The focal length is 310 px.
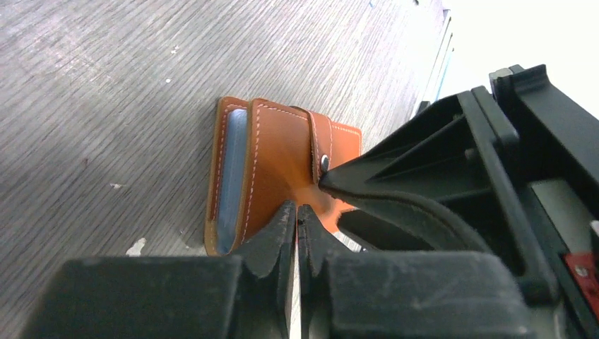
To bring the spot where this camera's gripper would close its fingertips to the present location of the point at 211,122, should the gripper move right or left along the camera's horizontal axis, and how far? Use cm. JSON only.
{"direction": "left", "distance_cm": 3.7}

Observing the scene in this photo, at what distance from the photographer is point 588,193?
0.228 ft

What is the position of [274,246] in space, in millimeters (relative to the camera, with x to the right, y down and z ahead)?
(-7, 22, 90)

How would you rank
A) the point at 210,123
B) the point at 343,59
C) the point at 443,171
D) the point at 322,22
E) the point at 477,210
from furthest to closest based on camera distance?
the point at 343,59 → the point at 322,22 → the point at 210,123 → the point at 443,171 → the point at 477,210

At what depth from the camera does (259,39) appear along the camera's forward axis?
0.16m

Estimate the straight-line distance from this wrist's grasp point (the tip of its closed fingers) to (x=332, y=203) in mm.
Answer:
28

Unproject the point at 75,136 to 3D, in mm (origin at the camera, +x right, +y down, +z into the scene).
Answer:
(-71, -11, 96)

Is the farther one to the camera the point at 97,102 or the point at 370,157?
the point at 370,157

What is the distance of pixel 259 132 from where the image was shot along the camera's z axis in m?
0.12

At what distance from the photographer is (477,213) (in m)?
0.09

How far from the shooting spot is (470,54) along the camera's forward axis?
1.809 ft

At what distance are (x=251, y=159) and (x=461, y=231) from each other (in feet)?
0.25

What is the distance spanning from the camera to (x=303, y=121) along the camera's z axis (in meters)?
0.14

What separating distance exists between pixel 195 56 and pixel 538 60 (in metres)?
0.60

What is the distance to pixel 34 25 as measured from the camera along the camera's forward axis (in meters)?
0.09

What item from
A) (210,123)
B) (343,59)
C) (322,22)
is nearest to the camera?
(210,123)

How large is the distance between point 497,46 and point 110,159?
0.62 meters

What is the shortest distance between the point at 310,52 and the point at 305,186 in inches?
3.84

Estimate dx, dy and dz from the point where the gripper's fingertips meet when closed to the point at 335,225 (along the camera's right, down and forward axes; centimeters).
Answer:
(2.3, 1.3, 2.5)

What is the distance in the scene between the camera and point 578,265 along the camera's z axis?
62 mm

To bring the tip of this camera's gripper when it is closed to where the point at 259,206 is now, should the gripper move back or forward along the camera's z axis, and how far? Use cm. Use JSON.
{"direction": "back", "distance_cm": 2.5}

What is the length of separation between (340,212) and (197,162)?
0.09 m

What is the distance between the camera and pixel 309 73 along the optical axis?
19.8cm

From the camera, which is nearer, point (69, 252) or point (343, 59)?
point (69, 252)

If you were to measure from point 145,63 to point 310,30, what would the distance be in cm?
11.6

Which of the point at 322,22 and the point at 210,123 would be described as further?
the point at 322,22

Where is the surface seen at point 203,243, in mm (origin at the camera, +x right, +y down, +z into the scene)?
(-44, 33, 141)
